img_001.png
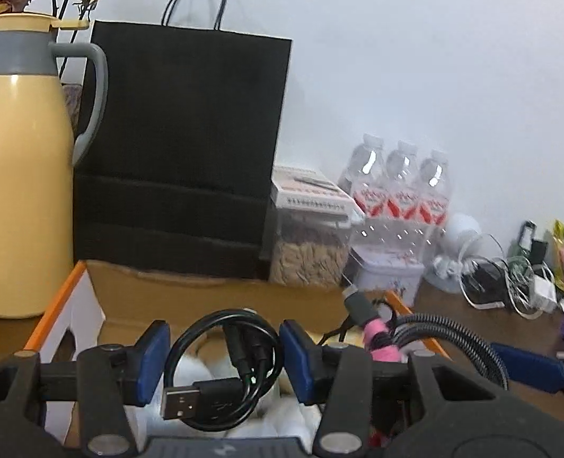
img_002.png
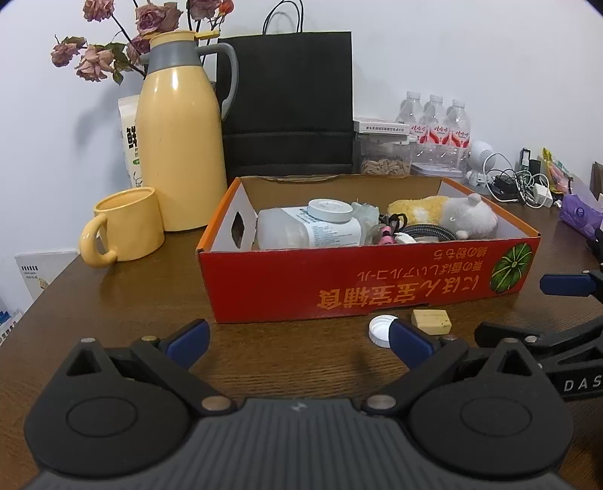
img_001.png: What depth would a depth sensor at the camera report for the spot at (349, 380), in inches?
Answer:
3.4 in
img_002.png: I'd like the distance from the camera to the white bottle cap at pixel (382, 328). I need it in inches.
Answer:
8.1 in
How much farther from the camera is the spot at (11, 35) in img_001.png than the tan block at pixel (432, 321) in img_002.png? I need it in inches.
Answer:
2.8 in
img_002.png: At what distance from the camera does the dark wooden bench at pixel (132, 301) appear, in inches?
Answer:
10.0 in
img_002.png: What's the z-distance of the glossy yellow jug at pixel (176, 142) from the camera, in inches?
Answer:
13.6 in
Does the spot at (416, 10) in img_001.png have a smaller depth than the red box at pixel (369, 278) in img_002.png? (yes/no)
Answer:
no
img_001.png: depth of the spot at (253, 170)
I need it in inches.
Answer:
19.0 in
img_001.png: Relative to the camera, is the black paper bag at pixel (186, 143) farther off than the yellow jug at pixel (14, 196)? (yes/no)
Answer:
yes
